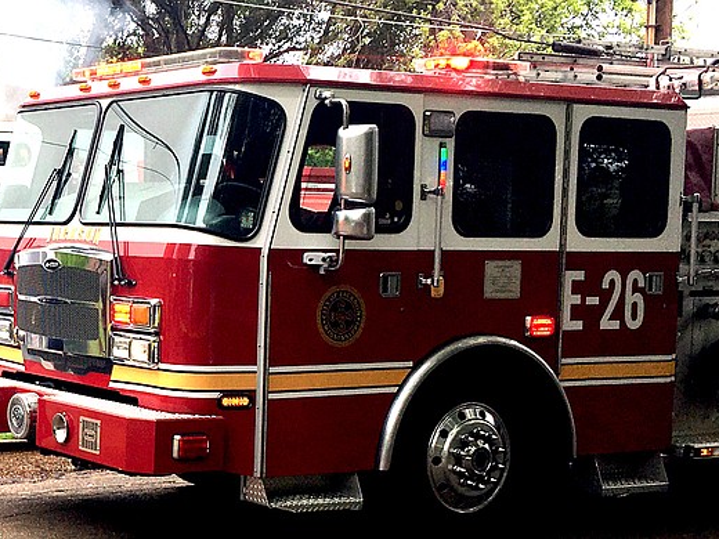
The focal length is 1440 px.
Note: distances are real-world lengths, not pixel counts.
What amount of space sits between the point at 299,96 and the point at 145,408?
5.49ft

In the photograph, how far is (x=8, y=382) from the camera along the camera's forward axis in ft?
25.6

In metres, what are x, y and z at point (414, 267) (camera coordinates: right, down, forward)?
(0.28, -0.01, 7.27)

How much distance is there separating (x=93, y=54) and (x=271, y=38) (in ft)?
11.3

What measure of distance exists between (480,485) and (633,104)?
230 cm

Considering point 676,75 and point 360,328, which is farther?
point 676,75

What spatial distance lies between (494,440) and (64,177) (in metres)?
2.72

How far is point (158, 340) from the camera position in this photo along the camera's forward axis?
6.82m

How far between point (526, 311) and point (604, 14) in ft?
79.9

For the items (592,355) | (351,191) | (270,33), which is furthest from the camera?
(270,33)

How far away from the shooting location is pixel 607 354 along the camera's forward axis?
26.1ft

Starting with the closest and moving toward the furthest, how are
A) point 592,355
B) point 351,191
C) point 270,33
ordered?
point 351,191, point 592,355, point 270,33

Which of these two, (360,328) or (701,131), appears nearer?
(360,328)

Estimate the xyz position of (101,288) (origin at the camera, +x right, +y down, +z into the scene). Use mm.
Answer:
(-1290, 93, 7170)

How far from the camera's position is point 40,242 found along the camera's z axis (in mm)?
7818

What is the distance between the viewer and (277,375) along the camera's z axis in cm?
684

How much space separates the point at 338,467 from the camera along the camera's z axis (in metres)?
7.04

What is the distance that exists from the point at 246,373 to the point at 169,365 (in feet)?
1.20

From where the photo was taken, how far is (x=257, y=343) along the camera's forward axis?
22.2 ft

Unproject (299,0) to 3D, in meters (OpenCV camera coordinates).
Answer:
(-1.10, -4.90, 26.15)

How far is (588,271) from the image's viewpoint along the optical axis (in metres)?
7.87

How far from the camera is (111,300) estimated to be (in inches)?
281

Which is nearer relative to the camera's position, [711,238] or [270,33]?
[711,238]
